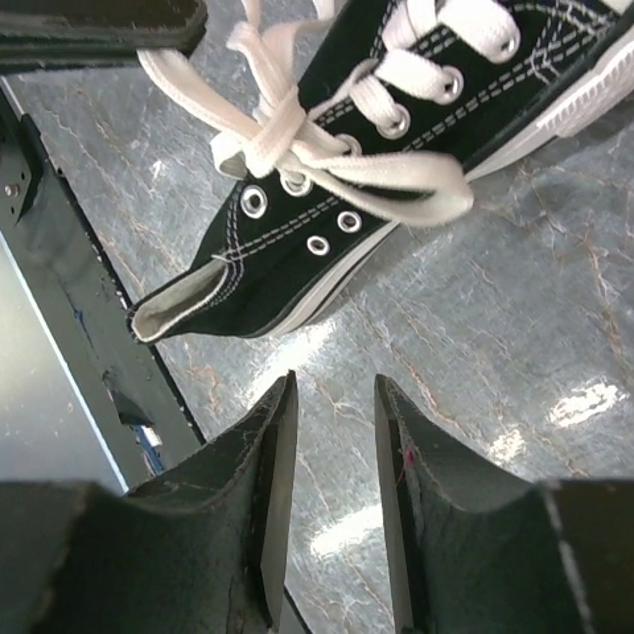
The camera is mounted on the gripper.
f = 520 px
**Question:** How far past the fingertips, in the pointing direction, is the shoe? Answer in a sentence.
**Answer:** In the gripper's forward direction, the gap from the tips to the shoe measures 0.056 m.

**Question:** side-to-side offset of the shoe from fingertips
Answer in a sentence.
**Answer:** Relative to the jaws, the side-to-side position of the shoe is 0.033 m to the right.

